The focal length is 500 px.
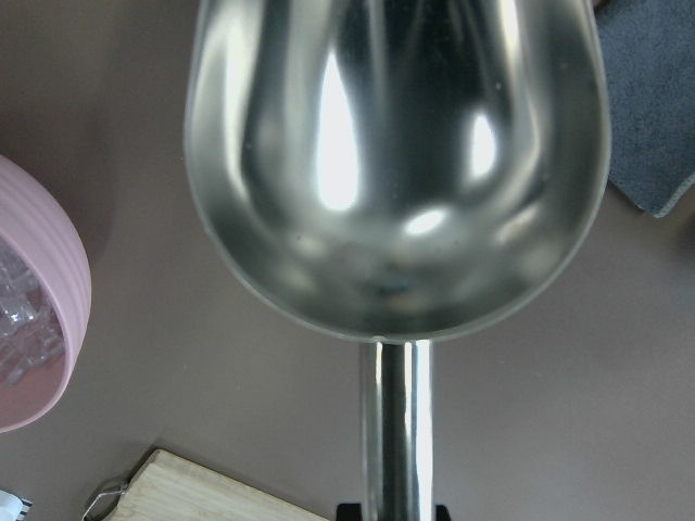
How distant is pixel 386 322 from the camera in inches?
4.71

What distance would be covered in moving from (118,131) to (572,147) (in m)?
0.268

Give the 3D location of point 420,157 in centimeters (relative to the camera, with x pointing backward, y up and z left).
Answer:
(-12.7, 2.5, -1.8)

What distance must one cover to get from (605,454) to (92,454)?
0.473 meters

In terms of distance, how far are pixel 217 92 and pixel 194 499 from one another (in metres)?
0.457

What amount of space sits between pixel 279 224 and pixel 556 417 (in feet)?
1.265

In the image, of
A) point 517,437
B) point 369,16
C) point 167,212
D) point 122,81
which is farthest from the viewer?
point 517,437

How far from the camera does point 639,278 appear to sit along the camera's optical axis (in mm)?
351

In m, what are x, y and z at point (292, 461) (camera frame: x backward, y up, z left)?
(-0.468, -0.189, 0.052)

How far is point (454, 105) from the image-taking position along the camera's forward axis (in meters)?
0.127

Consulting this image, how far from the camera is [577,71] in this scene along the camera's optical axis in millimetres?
138

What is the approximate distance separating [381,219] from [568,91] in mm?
63

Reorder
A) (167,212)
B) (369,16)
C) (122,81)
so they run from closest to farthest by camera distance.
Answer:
(369,16) → (122,81) → (167,212)

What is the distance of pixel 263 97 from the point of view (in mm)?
128

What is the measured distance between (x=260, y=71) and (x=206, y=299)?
0.269m

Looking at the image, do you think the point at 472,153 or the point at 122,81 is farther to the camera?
the point at 122,81

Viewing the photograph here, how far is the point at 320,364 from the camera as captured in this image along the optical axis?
40.2 centimetres

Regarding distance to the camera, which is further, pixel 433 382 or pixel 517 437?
pixel 517 437

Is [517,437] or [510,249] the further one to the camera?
[517,437]

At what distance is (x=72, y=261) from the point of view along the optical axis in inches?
11.12

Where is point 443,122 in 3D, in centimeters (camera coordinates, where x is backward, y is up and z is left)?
(-12.7, 3.4, -2.4)

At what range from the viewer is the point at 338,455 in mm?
461

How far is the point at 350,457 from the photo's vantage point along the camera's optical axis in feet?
1.518
